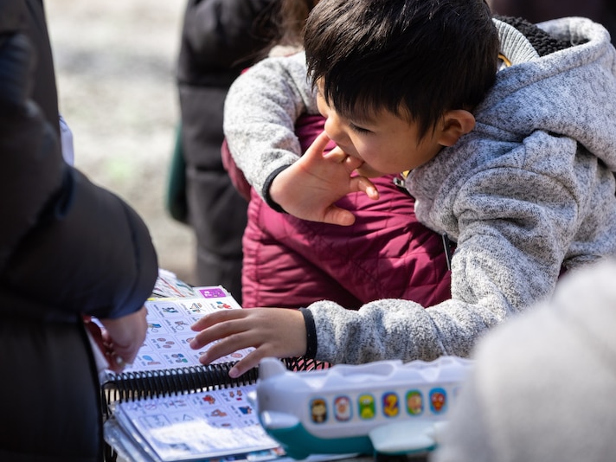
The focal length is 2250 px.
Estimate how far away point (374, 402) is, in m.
1.754
